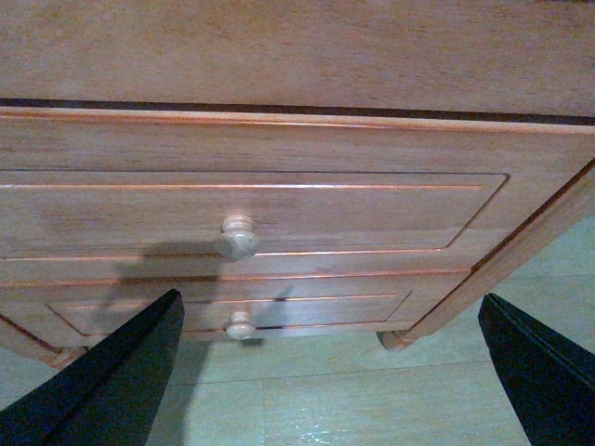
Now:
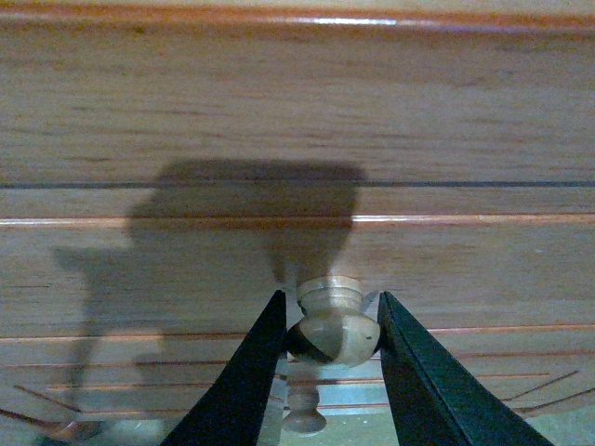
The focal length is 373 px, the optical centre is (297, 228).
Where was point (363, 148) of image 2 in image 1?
[239, 159]
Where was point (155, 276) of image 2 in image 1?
[152, 215]
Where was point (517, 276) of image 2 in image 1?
[331, 218]
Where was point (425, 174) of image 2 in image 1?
[266, 168]
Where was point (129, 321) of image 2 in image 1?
[133, 245]
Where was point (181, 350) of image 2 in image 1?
[160, 269]
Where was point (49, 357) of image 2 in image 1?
[77, 275]
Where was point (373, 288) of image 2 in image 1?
[258, 221]
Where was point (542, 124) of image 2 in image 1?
[304, 151]
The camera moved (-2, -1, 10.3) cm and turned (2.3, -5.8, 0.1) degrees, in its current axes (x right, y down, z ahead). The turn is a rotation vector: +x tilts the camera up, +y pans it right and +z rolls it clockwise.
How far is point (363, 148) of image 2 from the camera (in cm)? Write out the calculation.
Same point in image 1: (239, 159)
Lens distortion: small
Corrected for the turn = (239, 159) rotated by (-2.3, 5.8, -0.1) degrees = (277, 175)
Shift in x = 277 - 363 = -86 px
Pixels from centre = 277 - 297 = -20 px
Depth = (focal length * move right - pixels from centre * move ahead) / shift = (373 * (-2) - (-20) * 10.3) / (-86) = (-746 - (-206)) / (-86) = -540 / (-86) = 6.3 cm
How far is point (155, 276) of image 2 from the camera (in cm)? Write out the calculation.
Same point in image 1: (152, 215)
Lens distortion: small
Corrected for the turn = (152, 215) rotated by (-2.3, 5.8, -0.1) degrees = (194, 230)
Shift in y = 230 - 276 = -46 px
Pixels from centre = 230 - 228 = 2 px
Depth = (focal length * move down - pixels from centre * move ahead) / shift = (373 * (-1) - 2 * 10.3) / (-46) = (-373 - 20.6) / (-46) = -393.6 / (-46) = 8.6 cm
